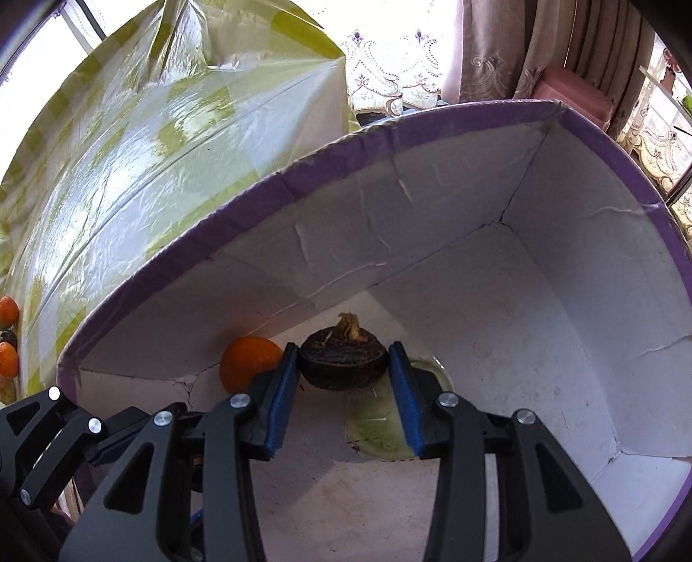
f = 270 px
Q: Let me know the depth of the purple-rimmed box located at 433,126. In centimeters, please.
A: 8.3
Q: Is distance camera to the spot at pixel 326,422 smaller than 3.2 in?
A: No.
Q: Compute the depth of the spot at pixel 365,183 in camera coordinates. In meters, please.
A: 0.096
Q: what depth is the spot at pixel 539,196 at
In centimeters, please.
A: 13.2
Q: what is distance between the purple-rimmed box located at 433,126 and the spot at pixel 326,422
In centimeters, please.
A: 17.1
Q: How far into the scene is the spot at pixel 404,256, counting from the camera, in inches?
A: 6.6
